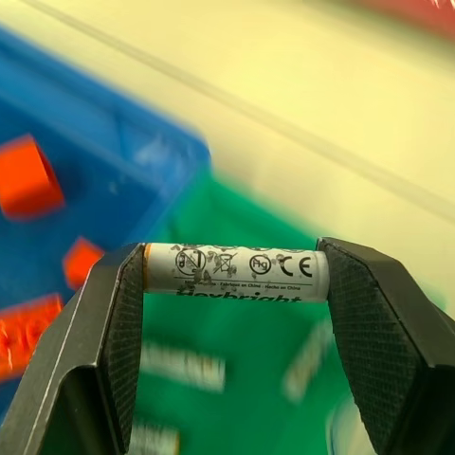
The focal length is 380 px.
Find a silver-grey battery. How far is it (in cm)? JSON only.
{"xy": [233, 272], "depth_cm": 9.5}
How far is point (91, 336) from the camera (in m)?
0.063
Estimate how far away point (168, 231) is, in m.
0.186
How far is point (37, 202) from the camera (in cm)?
21.8
